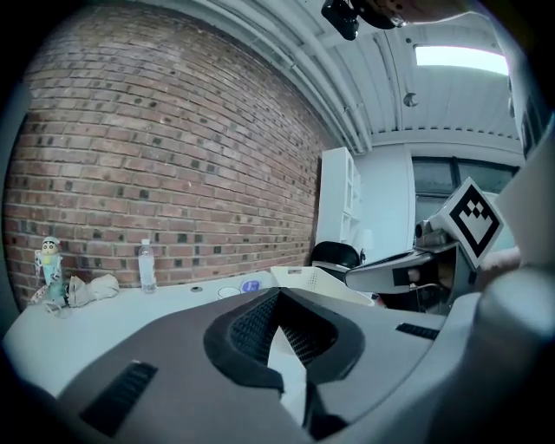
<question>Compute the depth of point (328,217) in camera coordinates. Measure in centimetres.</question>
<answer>118.5 cm.</answer>
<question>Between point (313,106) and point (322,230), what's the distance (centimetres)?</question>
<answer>148.6 cm.</answer>
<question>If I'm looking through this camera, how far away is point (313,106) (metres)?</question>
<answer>1.237 m.</answer>
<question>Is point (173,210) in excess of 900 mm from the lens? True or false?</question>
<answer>False.</answer>
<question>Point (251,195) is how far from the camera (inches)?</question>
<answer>30.6 in.</answer>
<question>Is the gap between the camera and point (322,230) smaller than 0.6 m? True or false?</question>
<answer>False.</answer>
